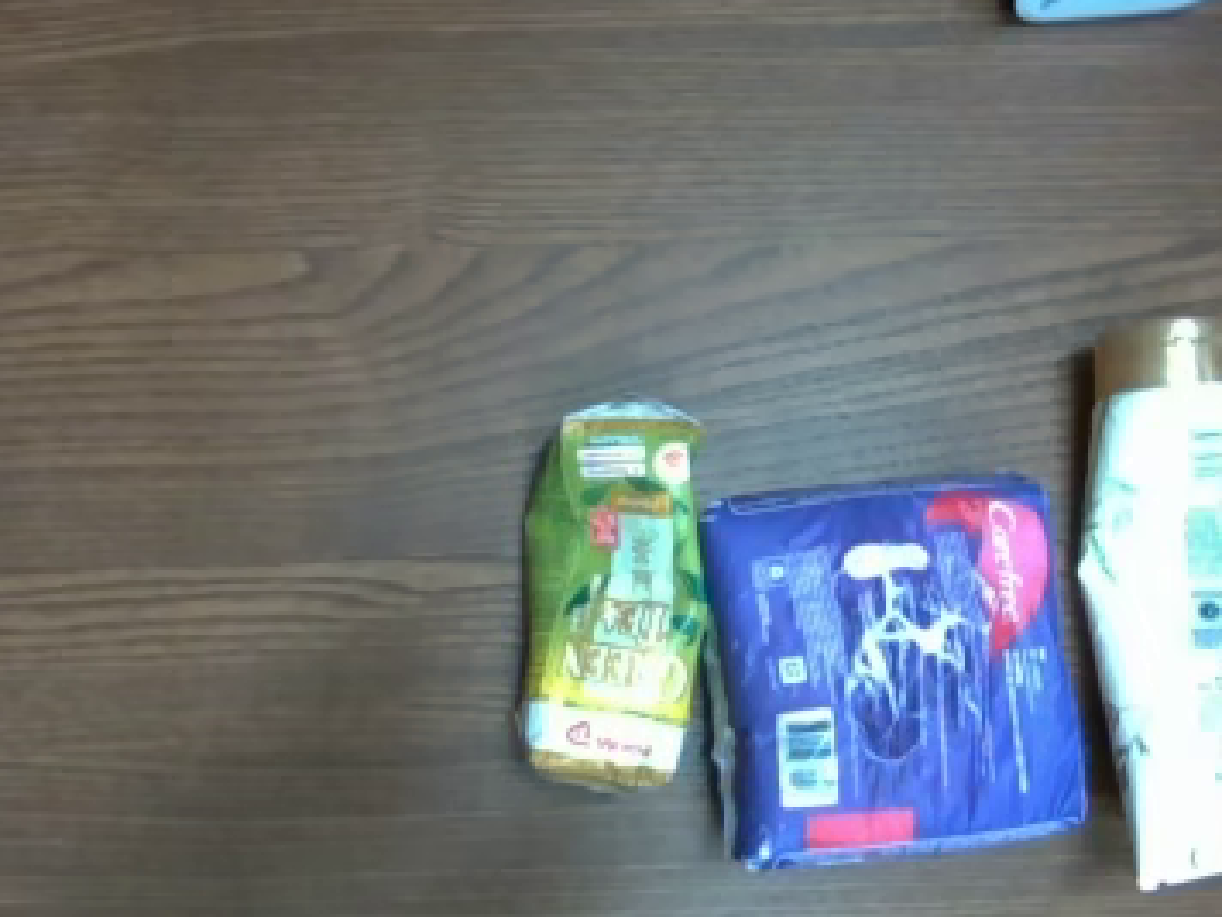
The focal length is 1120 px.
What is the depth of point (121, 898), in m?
0.423
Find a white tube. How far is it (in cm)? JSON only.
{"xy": [1172, 568], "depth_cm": 41.2}
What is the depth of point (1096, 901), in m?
0.440
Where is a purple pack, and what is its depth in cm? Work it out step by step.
Location: (897, 746)
Endpoints: (872, 487), (909, 853)
Span in pixels = sqrt((909 - 872)^2 + (853 - 487)^2) = 368 px
Real span ≈ 12.6 cm
Depth = focal length * real span / span in pixels = 1120 * 12.6 / 368 = 38.3 cm
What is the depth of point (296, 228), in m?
0.438
